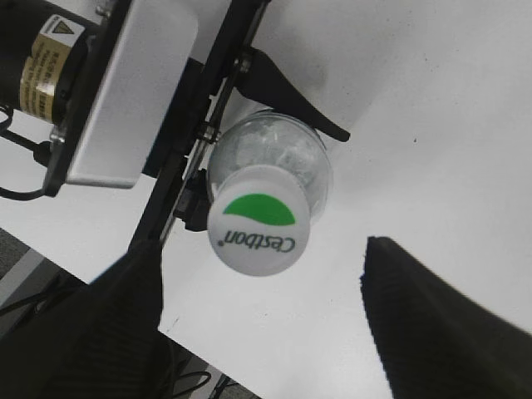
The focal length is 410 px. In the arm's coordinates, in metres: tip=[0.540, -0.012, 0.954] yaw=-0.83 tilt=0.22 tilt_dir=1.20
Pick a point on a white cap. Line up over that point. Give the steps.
White cap: at (259, 216)
Spot straight below the gripper: (264, 268)
Error right in the image ≈ -0.001 m
Error up in the image ≈ 0.016 m
Image right, in the arm's axes = (cos(yaw), sin(yaw)) = (cos(-0.83), sin(-0.83)) = (0.675, -0.738)
Image up, in the arm's axes = (-sin(yaw), cos(yaw)) = (0.738, 0.675)
Move = error right × image right + error up × image up = -0.001 × (0.675, -0.738) + 0.016 × (0.738, 0.675) = (0.011, 0.012) m
Target = tip + move = (0.540, -0.012) + (0.011, 0.012) = (0.551, 0.000) m
Length of the move = √(0.011² + 0.012²) = 0.016 m
Lined up to begin with (within 0.02 m)? 0.016 < 0.02, so yes
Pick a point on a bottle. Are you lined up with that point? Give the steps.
Bottle: at (270, 172)
Spot straight below the gripper: (264, 268)
Error right in the image ≈ 0.000 m
Error up in the image ≈ 0.027 m
Image right, in the arm's axes = (cos(yaw), sin(yaw)) = (cos(-0.83), sin(-0.83)) = (0.675, -0.738)
Image up, in the arm's axes = (-sin(yaw), cos(yaw)) = (0.738, 0.675)
Move = error right × image right + error up × image up = 0.000 × (0.675, -0.738) + 0.027 × (0.738, 0.675) = (0.020, 0.018) m
Target = tip + move = (0.540, -0.012) + (0.020, 0.018) = (0.560, 0.006) m
Length of the move = √(0.020² + 0.018²) = 0.027 m
Lined up (within 0.02 m)? 0.027 ≥ 0.02, so no
